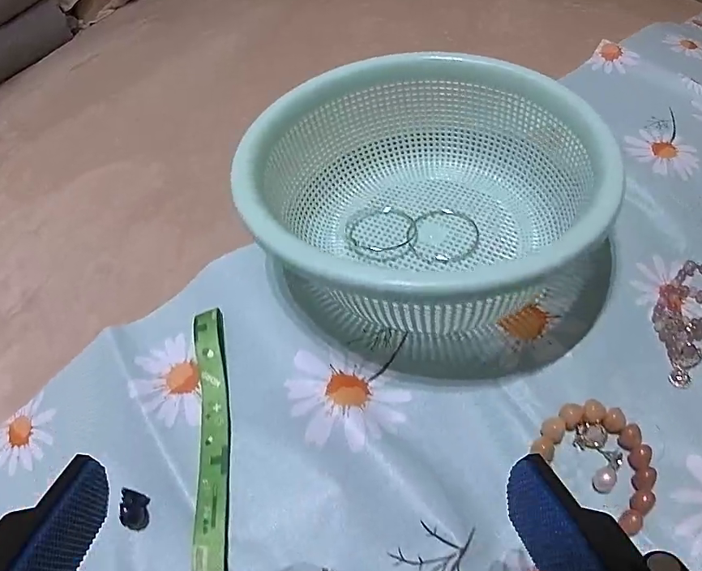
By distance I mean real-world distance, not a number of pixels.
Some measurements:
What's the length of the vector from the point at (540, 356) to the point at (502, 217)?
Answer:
Close to 0.102 metres.
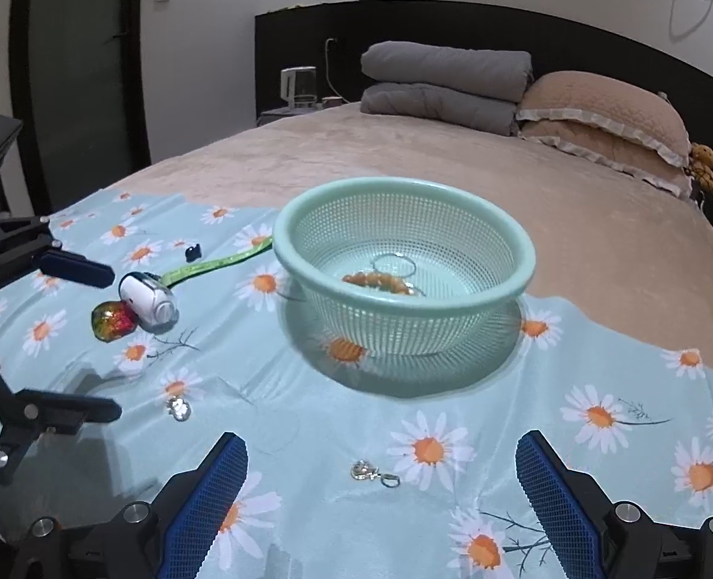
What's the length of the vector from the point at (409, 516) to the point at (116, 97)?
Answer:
Close to 2.021 metres.
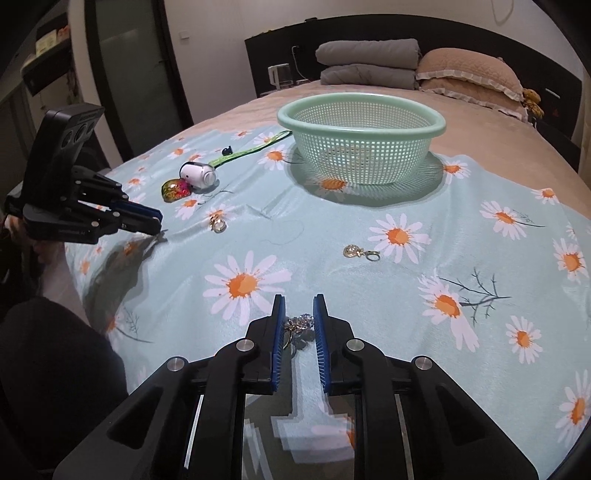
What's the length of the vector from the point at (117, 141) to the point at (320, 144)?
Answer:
Close to 1.774 metres.
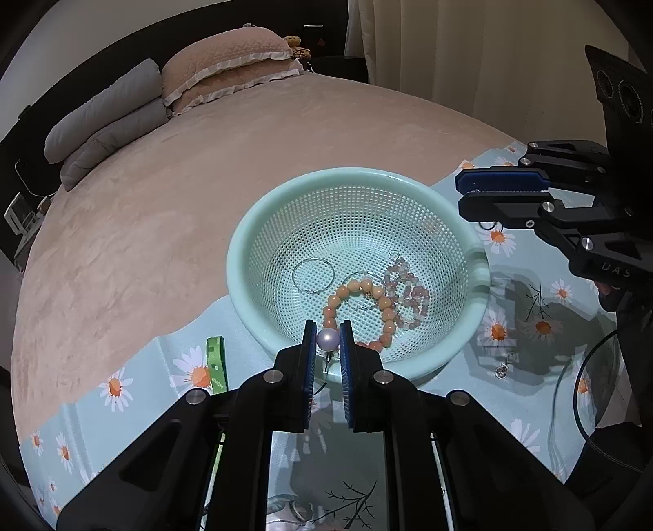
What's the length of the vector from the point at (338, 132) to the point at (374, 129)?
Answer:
Close to 0.082 metres.
